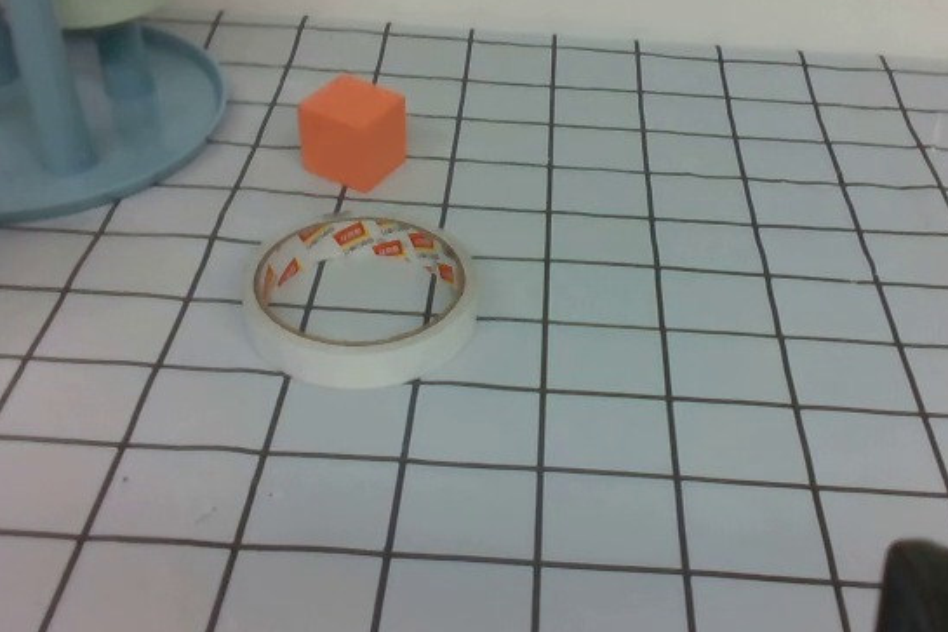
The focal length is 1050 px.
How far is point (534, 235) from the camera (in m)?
0.486
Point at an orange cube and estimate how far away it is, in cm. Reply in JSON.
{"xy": [350, 121], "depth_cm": 48.2}
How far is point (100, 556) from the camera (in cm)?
33.7
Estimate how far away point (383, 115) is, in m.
0.490
